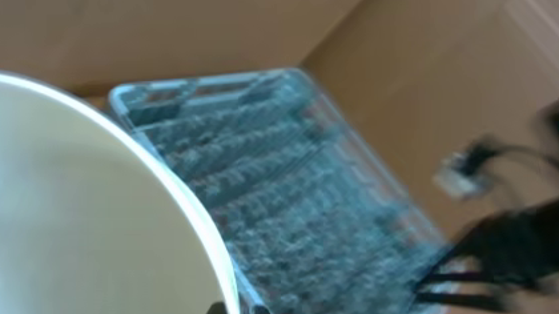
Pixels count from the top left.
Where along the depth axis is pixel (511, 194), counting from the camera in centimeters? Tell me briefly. Maybe 94.6 centimeters.
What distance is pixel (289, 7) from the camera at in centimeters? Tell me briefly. About 74.4 centimeters.
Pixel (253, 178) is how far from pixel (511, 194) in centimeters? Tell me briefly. Around 57.3 centimeters.
